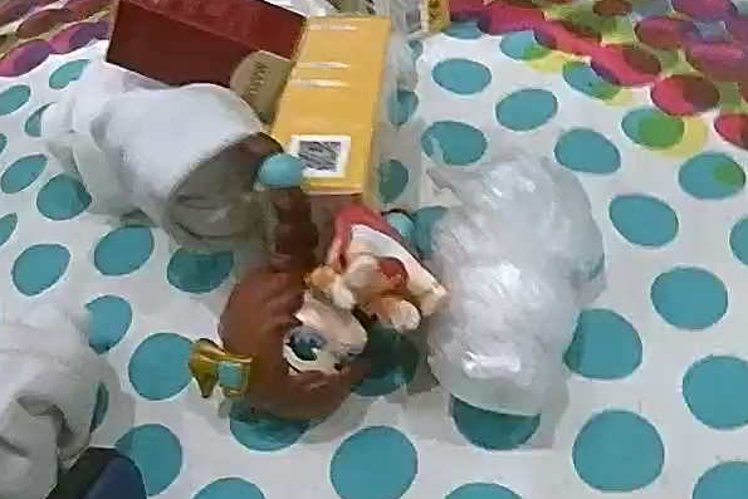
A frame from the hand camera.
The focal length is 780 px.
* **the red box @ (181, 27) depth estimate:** 232 millimeters
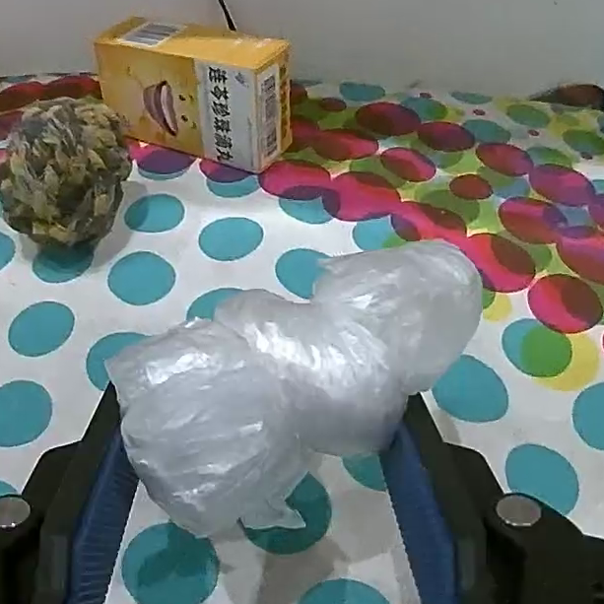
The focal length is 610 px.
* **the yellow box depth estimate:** 243 millimeters
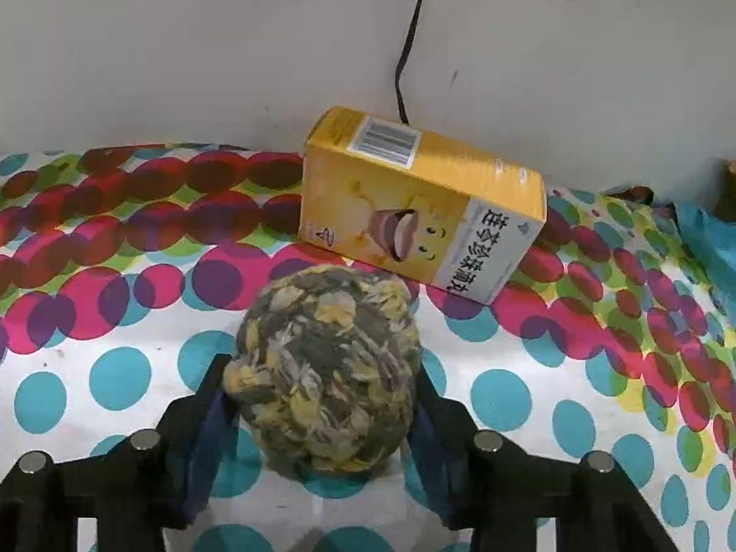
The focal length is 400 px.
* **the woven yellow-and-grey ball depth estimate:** 82 millimeters
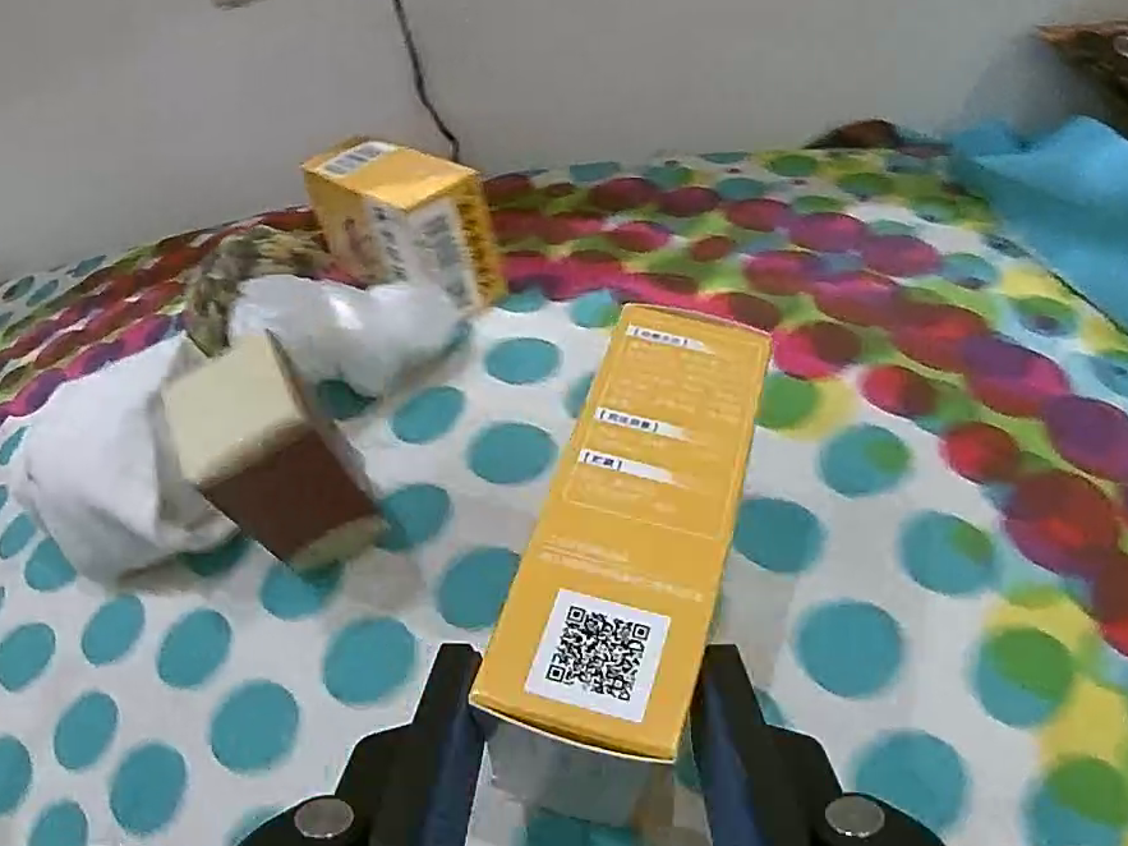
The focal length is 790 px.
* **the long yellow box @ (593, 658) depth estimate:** 108 millimeters
